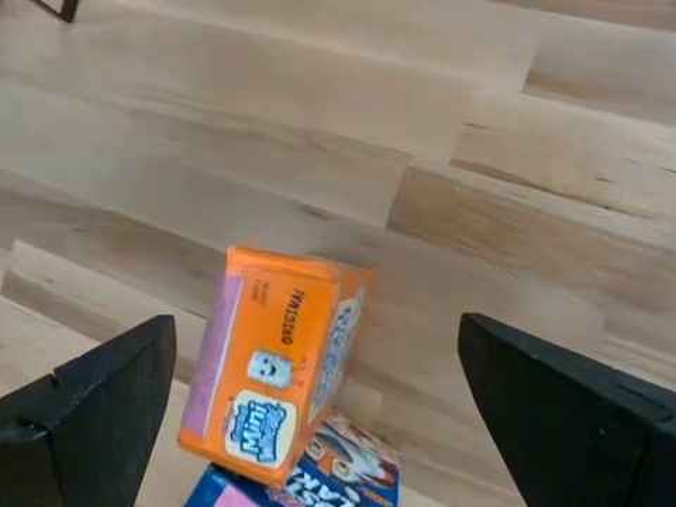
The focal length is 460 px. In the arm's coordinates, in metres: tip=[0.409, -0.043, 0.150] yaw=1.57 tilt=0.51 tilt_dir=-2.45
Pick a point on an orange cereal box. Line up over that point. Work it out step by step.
Orange cereal box: pixel (273, 362)
Where the gripper would land: (392, 295)
Offset right in the picture ≈ -0.023 m
Offset up in the picture ≈ -0.015 m
Picture right, in the arm's axes = (cos(yaw), sin(yaw)) = (cos(1.57), sin(1.57)) = (0.001, 1.000)
Picture up, in the arm's axes = (-sin(yaw), cos(yaw)) = (-1.000, 0.001)
Move = offset right · picture right + offset up · picture up = -0.023 · (0.001, 1.000) + (-0.015) · (-1.000, 0.001) = (0.015, -0.023) m
Goal = tip + move = (0.409, -0.043) + (0.015, -0.023) = (0.424, -0.066) m
Distance to move = √(0.015² + (-0.023)²) = 0.027 m
Lined up to begin with (within 0.02 m)? 0.027 ≥ 0.02, so no
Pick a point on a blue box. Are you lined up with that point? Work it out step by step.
Blue box: pixel (304, 485)
Where the gripper would land: (392, 295)
Offset right in the picture ≈ -0.023 m
Offset up in the picture ≈ -0.068 m
Picture right, in the arm's axes = (cos(yaw), sin(yaw)) = (cos(1.57), sin(1.57)) = (0.001, 1.000)
Picture up, in the arm's axes = (-sin(yaw), cos(yaw)) = (-1.000, 0.001)
Move = offset right · picture right + offset up · picture up = -0.023 · (0.001, 1.000) + (-0.068) · (-1.000, 0.001) = (0.068, -0.023) m
Goal = tip + move = (0.409, -0.043) + (0.068, -0.023) = (0.477, -0.066) m
Distance to move = √(0.068² + (-0.023)²) = 0.072 m
Lined up (within 0.02 m)? 0.072 ≥ 0.02, so no
